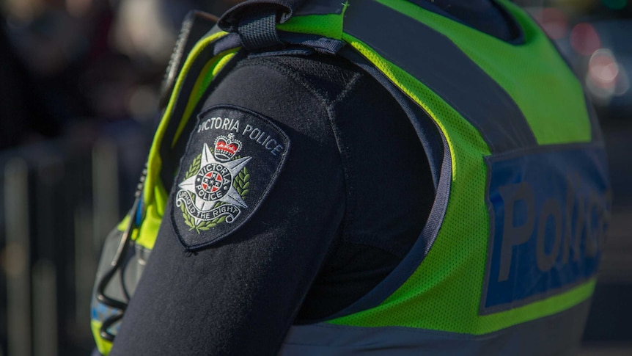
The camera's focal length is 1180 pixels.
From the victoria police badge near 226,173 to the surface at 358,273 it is 4.6 inches.
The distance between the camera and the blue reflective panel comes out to 36.4 inches.
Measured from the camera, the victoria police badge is 32.6 inches away.
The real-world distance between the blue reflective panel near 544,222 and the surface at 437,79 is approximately 5.9 inches.
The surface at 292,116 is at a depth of 32.7 inches.
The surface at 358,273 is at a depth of 33.2 inches.
